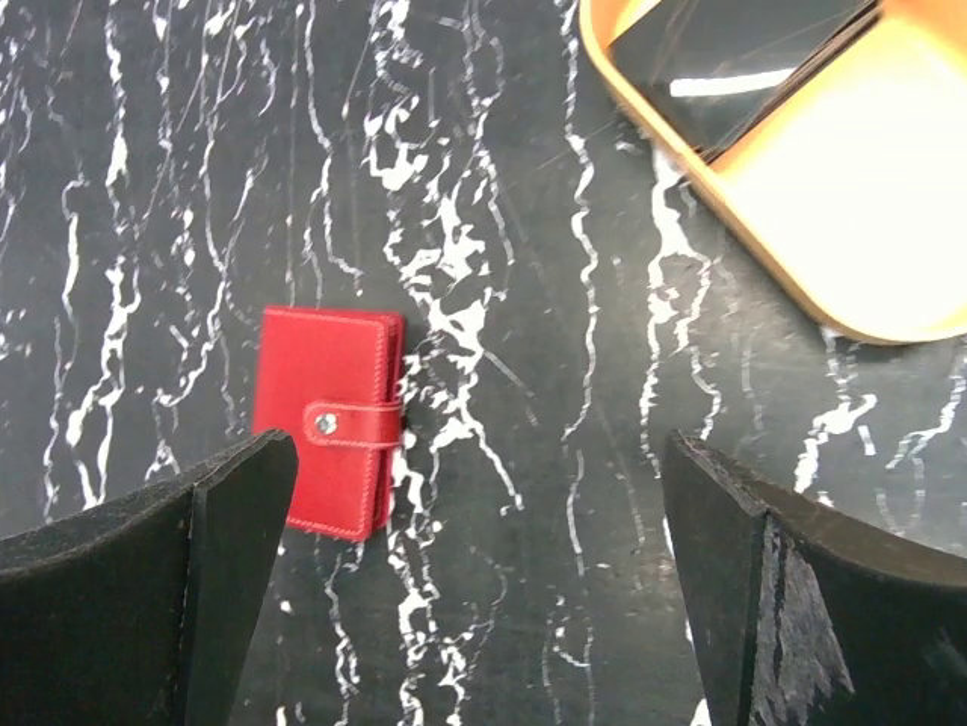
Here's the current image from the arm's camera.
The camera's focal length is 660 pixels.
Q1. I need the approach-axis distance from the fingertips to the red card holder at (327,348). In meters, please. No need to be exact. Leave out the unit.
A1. 0.12

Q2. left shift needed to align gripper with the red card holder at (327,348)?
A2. yes

